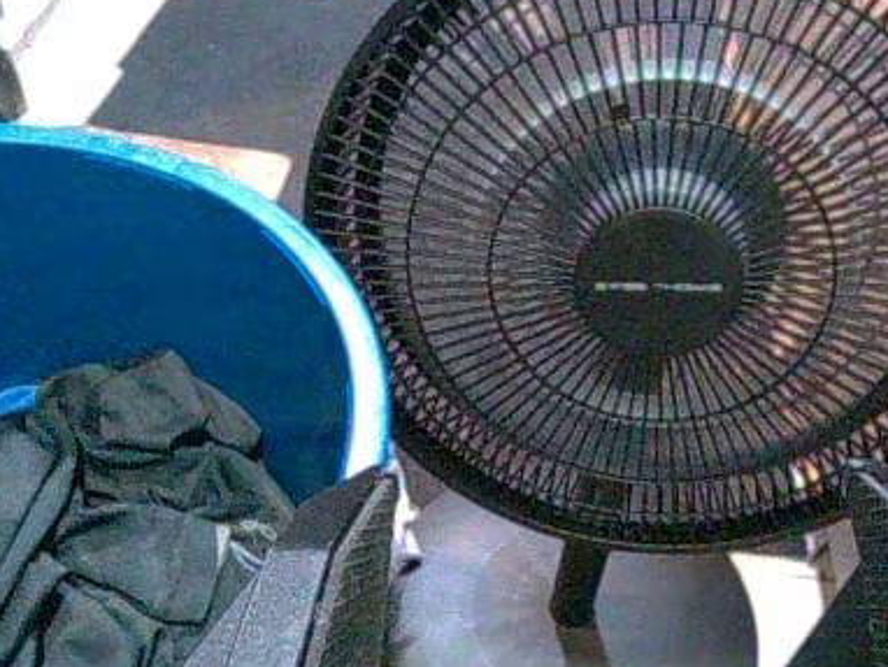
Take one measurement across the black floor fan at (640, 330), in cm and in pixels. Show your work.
Real size ≈ 31.4 cm
Opposite edges: (333, 95), (836, 479)
Size in pixels = √((836 − 333)² + (479 − 95)²) = 633 px
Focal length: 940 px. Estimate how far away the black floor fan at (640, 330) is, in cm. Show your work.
Depth = focal length × real size / size in pixels = 940 × 31.4 / 633 = 46.6 cm
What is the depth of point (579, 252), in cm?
44.1
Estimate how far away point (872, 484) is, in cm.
10.6
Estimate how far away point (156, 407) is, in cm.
43.8
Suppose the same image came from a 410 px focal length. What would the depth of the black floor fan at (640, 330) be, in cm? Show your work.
Depth = focal length × real size / size in pixels = 410 × 31.4 / 633 = 20.3 cm
